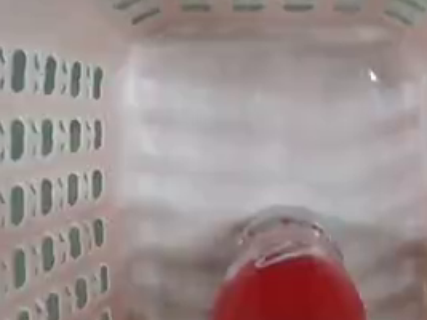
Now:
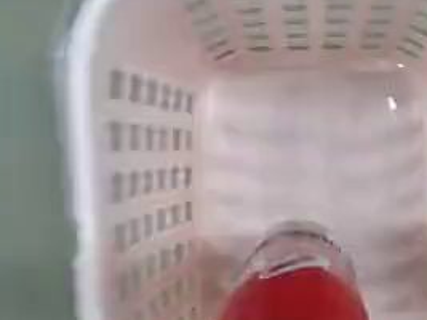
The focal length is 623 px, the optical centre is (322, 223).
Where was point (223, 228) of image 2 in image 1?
[150, 250]
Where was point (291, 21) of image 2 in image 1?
out of view
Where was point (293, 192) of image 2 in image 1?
[244, 204]
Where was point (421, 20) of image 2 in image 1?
out of view
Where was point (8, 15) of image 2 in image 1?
out of view
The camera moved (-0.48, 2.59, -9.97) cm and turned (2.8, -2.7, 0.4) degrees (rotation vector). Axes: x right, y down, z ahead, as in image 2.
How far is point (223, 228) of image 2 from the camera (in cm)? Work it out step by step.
Same point in image 1: (150, 250)
Lens distortion: small
Without the rotation = (150, 250) rotated by (-2.8, 2.7, -0.4) degrees = (181, 281)
Shift in y = 281 − 228 = 53 px
Pixels from centre = 281 − 223 = 58 px
Depth = (focal length × move down − pixels from centre × move ahead) ÷ shift = (623 × 2.59 − 58 × (-9.97)) ÷ 53 = (1613.57 − (-578.26)) ÷ 53 = 2191.83 ÷ 53 = 41.4 cm
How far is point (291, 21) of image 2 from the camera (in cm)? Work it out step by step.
Same point in image 1: out of view, so can't triangulate
Estimated depth ≈ 31.8 cm
